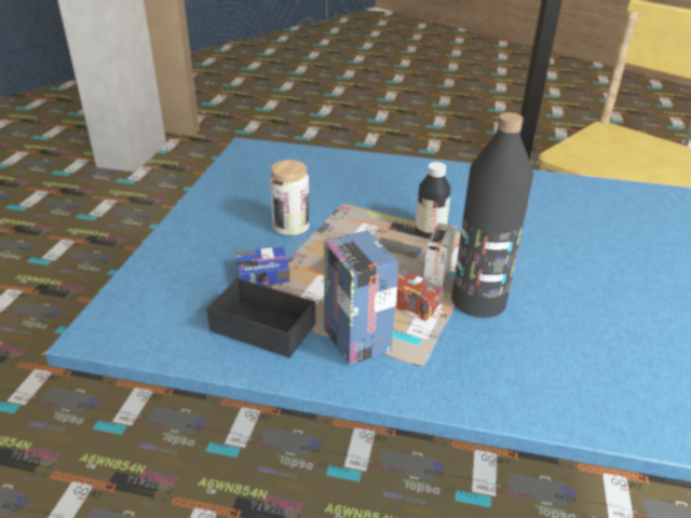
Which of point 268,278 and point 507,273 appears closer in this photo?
point 507,273

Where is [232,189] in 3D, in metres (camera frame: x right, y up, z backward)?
(-0.234, 0.145, -1.310)

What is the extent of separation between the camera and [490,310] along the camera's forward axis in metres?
0.972

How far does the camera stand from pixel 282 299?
958 mm

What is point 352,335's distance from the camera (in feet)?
2.814

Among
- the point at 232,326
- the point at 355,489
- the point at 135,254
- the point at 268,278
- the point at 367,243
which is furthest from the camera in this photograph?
the point at 355,489

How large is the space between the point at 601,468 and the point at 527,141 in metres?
1.397

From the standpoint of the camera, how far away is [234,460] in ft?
5.039

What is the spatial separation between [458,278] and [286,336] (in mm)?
284

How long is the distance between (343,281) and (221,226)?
1.445ft

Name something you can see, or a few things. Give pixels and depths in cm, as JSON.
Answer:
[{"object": "bottle", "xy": [492, 222], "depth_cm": 88.2}, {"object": "jar", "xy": [289, 198], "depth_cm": 111.5}, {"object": "box", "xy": [360, 296], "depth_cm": 82.4}]

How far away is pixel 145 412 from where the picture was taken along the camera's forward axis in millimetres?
1653

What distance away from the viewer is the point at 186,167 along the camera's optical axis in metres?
2.809

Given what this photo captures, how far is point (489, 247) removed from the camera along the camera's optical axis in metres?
0.906

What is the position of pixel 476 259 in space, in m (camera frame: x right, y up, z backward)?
(0.192, -0.001, -0.925)

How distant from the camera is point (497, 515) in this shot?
4.677 ft

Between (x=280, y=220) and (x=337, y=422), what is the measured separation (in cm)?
70.4

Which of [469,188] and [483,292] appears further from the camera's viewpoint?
[483,292]
